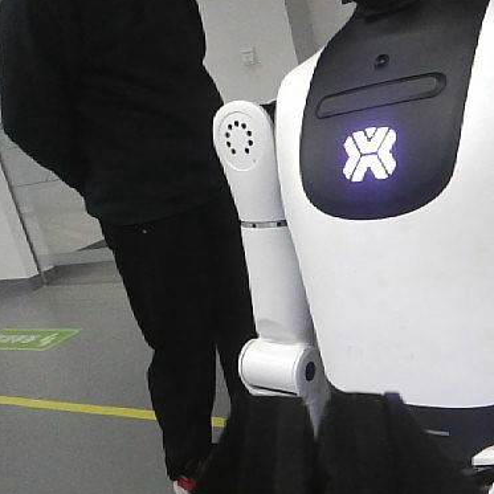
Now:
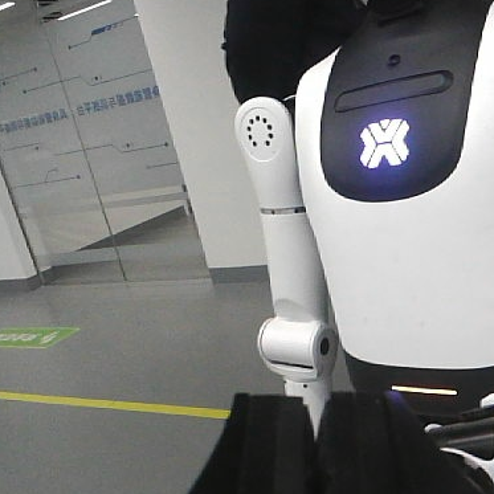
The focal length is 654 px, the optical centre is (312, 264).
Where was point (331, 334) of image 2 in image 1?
[317, 358]
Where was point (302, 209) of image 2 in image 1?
[284, 223]
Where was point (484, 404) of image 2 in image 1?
[476, 463]
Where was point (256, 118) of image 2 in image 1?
[234, 123]
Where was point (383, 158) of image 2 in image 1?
[368, 170]
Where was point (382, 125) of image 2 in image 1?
[367, 133]
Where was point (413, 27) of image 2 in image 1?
[403, 23]
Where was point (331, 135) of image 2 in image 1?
[312, 144]
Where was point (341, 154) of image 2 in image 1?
[322, 165]
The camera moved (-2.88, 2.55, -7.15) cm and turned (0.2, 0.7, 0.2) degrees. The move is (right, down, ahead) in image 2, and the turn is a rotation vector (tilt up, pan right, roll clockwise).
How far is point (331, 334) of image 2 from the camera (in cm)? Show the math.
Match in image 1: (317, 358)
Lens distortion: small
With the camera's turn undone = (317, 358) rotated by (-0.2, -0.7, -0.2) degrees = (309, 360)
Parallax in y = 360 - 334 = 26 px
Pixels from centre = 360 - 264 = 96 px
Depth = (focal length · move down - pixels from centre · move ahead) / parallax = (654 · 2.55 - 96 · (-7.15)) / 26 = (1667.7 - (-686.4)) / 26 = 2354.1 / 26 = 90.5 cm
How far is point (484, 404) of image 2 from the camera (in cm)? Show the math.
Match in image 1: (476, 463)
Lens distortion: small
With the camera's turn undone = (476, 463) rotated by (-0.2, -0.7, -0.2) degrees = (468, 464)
Parallax in y = 464 - 404 = 60 px
Pixels from centre = 464 - 264 = 200 px
Depth = (focal length · move down - pixels from centre · move ahead) / parallax = (654 · 2.55 - 200 · (-7.15)) / 60 = (1667.7 - (-1430)) / 60 = 3097.7 / 60 = 51.6 cm
